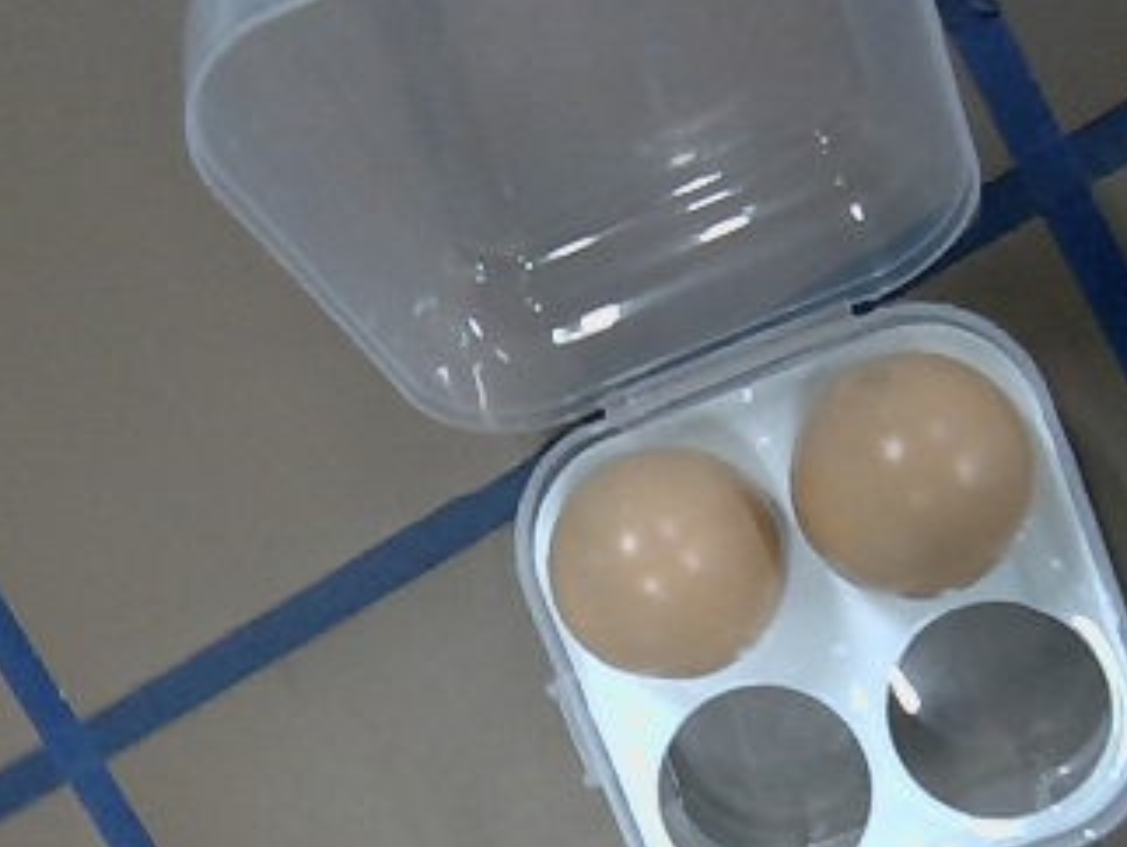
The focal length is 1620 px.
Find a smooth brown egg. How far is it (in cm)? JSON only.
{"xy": [666, 565], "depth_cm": 26.9}
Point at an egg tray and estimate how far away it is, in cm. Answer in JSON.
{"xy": [897, 750], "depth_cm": 30.1}
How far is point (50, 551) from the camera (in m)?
0.346
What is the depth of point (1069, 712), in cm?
31.0
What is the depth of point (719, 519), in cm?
27.2
